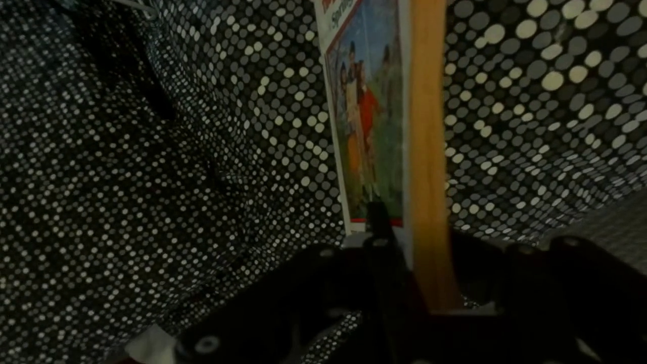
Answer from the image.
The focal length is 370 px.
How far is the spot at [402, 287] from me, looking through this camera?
9.4 cm

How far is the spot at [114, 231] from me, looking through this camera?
30.7 cm

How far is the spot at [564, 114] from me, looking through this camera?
24.4 cm

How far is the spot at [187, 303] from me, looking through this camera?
40.6 cm

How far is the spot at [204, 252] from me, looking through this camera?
32.8 cm

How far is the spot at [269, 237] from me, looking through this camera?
35.9 cm

